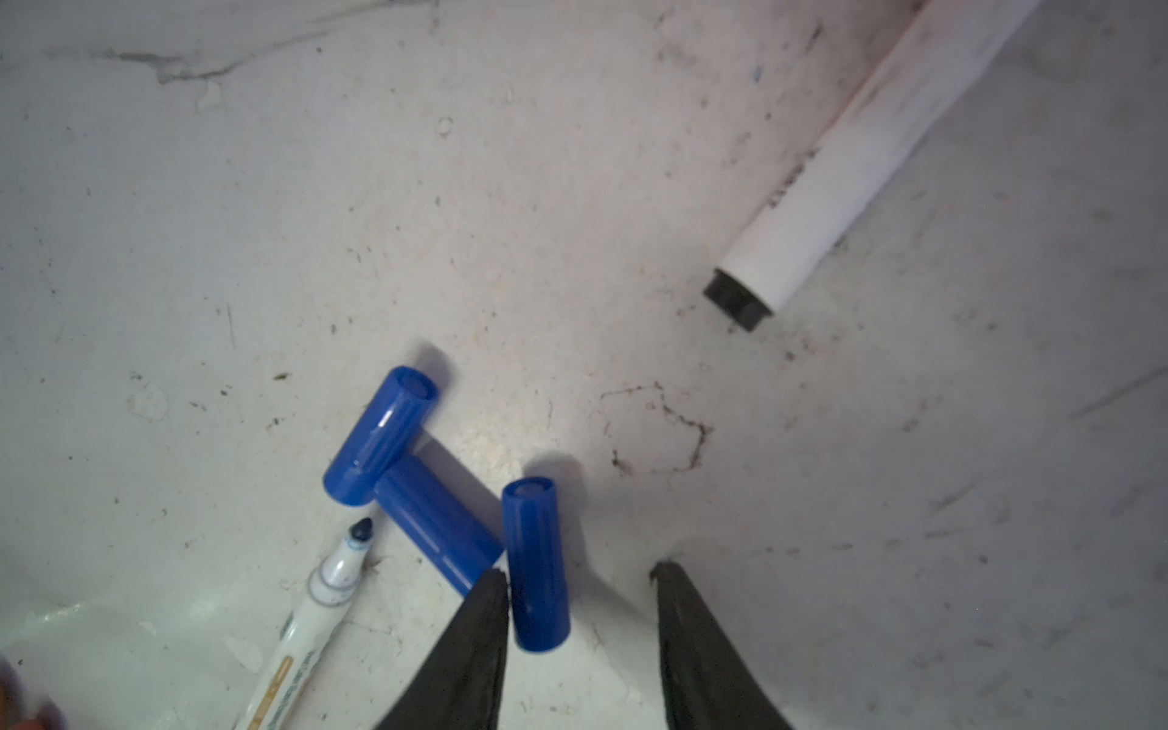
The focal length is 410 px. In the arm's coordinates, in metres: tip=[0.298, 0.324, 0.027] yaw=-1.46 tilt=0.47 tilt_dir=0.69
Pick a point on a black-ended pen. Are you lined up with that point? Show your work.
Black-ended pen: at (822, 189)
Where the gripper would land: (574, 583)
Offset right in the image ~ 0.046 m
Offset up in the image ~ 0.078 m
Image right, in the arm's axes = (cos(yaw), sin(yaw)) = (cos(-1.46), sin(-1.46)) = (0.111, -0.994)
Image up, in the arm's axes = (-sin(yaw), cos(yaw)) = (0.994, 0.111)
Move = offset right * image right + offset up * image up = 0.046 * (0.111, -0.994) + 0.078 * (0.994, 0.111) = (0.083, -0.037) m
Target = tip + move = (0.298, 0.324) + (0.083, -0.037) = (0.381, 0.287) m
Distance to move = sqrt(0.083**2 + (-0.037)**2) = 0.091 m
Lined up (within 0.02 m)? 0.091 >= 0.02, so no
